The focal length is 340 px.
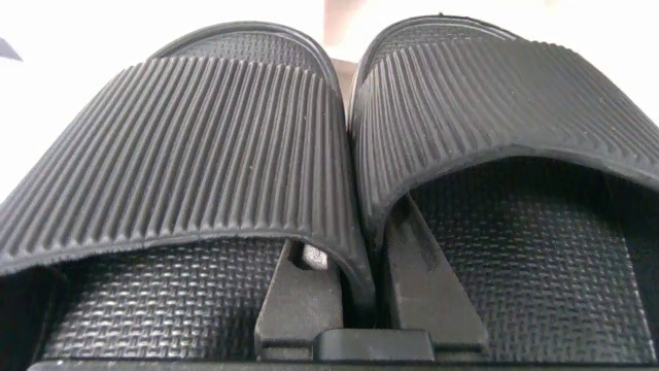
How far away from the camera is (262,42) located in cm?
12.7

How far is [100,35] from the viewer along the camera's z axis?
0.29 m

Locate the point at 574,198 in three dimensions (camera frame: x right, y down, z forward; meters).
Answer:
(0.077, 0.005, 0.105)

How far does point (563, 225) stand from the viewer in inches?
3.93

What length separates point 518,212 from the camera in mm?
102

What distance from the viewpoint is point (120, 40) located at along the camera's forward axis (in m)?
0.30

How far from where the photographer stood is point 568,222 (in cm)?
10.1

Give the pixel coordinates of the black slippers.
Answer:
[330, 155]

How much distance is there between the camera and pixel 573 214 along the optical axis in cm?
10.2

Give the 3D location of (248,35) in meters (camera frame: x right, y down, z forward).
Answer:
(-0.031, -0.057, 0.128)

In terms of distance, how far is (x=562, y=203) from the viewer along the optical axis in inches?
4.10

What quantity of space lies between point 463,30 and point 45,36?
364 millimetres
